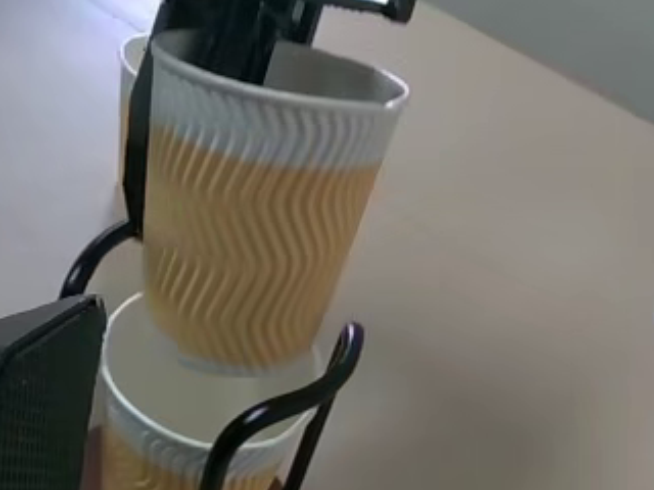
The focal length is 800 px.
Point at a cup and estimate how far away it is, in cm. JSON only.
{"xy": [260, 182], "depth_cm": 20.0}
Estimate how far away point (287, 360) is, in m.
0.240
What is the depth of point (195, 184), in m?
0.204
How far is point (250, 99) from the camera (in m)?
0.188
